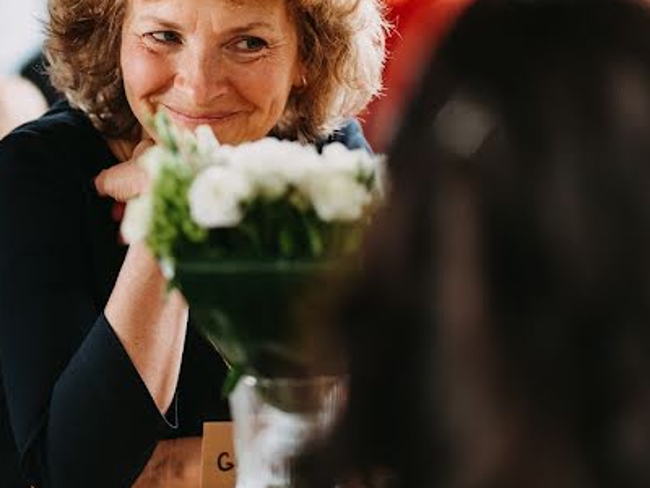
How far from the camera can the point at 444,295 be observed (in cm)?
99

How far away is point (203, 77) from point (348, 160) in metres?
0.61

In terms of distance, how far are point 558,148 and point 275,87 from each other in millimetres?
1218

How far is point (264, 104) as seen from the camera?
2157 mm

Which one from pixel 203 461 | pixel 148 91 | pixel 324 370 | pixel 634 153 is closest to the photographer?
pixel 634 153

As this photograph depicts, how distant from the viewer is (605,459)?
39.2 inches

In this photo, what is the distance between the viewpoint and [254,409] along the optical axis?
154 cm

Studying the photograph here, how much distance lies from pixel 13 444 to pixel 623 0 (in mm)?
1319

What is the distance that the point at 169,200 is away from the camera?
1.51 metres

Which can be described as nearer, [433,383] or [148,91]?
[433,383]

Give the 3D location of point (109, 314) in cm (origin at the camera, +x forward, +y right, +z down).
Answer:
(185, -21, 7)

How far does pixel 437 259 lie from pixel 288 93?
4.16 ft

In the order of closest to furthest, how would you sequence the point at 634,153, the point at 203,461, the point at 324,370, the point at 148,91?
the point at 634,153 < the point at 324,370 < the point at 203,461 < the point at 148,91

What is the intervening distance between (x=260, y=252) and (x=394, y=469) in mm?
452

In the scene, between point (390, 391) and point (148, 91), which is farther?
point (148, 91)

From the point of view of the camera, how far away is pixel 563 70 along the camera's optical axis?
3.21ft

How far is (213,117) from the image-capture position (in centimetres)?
212

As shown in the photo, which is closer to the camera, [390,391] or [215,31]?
[390,391]

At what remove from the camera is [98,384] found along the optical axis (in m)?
1.84

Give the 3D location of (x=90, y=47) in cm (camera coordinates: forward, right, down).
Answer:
(224, -29, -24)

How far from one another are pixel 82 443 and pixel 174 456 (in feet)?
0.44

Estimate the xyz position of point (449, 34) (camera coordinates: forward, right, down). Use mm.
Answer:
(1011, 68, -114)

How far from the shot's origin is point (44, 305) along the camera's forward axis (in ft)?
6.55
